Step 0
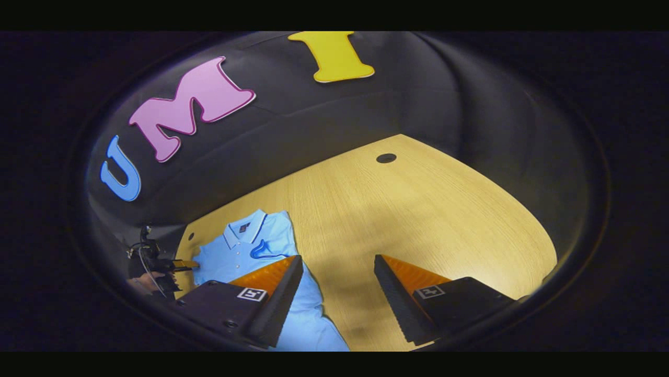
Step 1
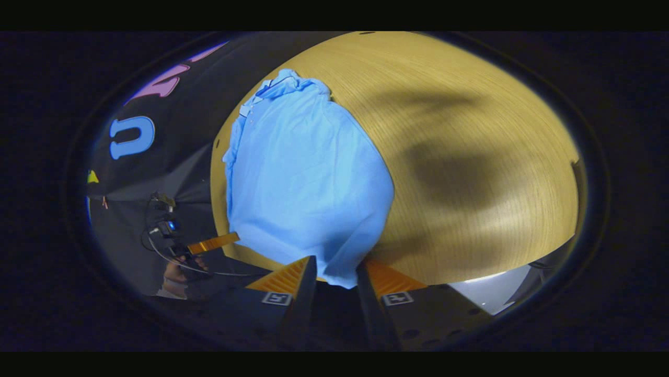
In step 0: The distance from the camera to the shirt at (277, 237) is thirteen inches.
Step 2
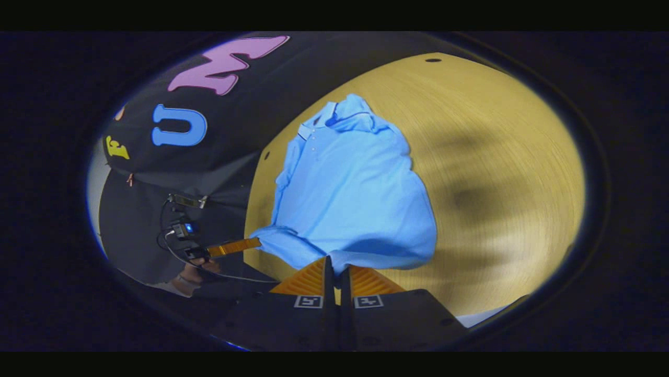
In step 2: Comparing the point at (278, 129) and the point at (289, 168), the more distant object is the point at (278, 129).
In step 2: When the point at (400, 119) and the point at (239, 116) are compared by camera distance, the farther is the point at (239, 116).
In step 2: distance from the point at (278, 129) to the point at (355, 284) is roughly thirty inches
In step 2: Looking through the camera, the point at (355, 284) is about four inches away.
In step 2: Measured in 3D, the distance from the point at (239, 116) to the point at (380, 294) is twenty-nine inches.
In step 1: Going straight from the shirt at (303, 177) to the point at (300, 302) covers six inches.
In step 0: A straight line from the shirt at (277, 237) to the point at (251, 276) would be ten inches long.
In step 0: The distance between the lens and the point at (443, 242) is eight inches.
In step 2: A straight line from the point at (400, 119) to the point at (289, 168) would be thirteen inches long.
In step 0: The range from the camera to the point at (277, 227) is fourteen inches.
